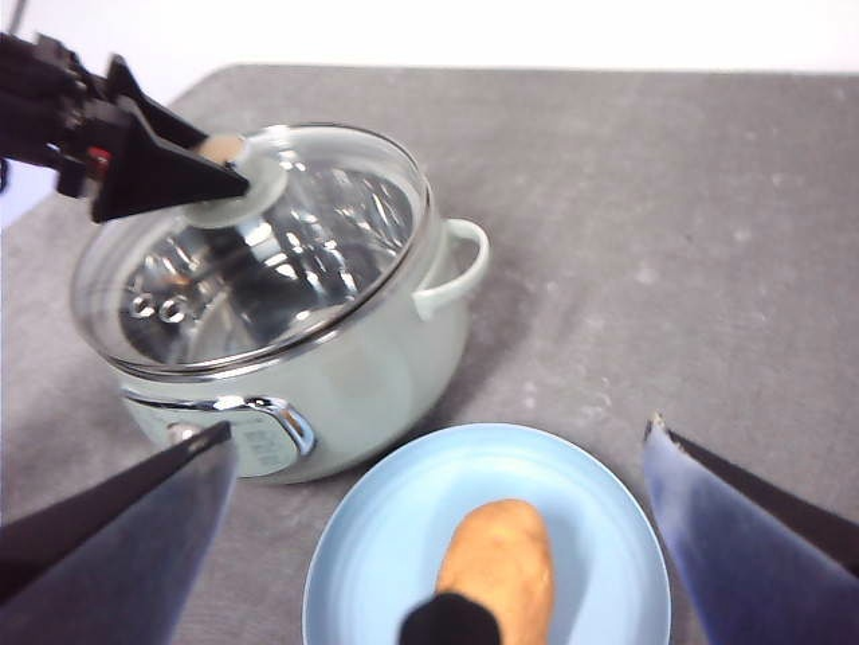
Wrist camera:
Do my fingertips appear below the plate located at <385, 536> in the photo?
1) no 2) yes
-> 1) no
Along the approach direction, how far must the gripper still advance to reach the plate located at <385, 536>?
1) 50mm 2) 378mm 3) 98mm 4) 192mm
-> 4) 192mm
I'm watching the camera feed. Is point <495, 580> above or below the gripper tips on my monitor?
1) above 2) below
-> 2) below
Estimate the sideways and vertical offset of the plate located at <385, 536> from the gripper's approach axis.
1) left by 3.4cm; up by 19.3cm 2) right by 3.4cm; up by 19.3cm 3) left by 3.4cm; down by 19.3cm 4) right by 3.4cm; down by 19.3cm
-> 3) left by 3.4cm; down by 19.3cm
